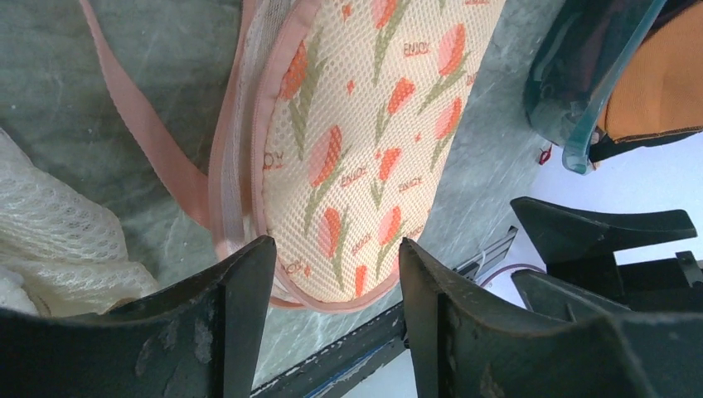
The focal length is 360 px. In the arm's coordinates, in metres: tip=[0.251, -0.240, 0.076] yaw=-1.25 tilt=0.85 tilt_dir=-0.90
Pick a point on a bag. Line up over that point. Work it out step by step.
Bag: pixel (352, 76)
Where the gripper would land: (292, 213)
Error right in the picture ≈ 0.043 m
Error up in the picture ≈ 0.052 m
Picture right, in the arm's axes = (cos(yaw), sin(yaw)) = (cos(-1.25), sin(-1.25)) = (0.315, -0.949)
Picture up, in the arm's axes = (-sin(yaw), cos(yaw)) = (0.949, 0.315)
Move = error right * picture right + error up * picture up = 0.043 * (0.315, -0.949) + 0.052 * (0.949, 0.315) = (0.063, -0.024) m
Goal = tip + move = (0.251, -0.240) + (0.063, -0.024) = (0.314, -0.264) m
Distance to move = sqrt(0.063^2 + (-0.024)^2) = 0.067 m
Already lined up (within 0.02 m)? 0.067 >= 0.02, so no
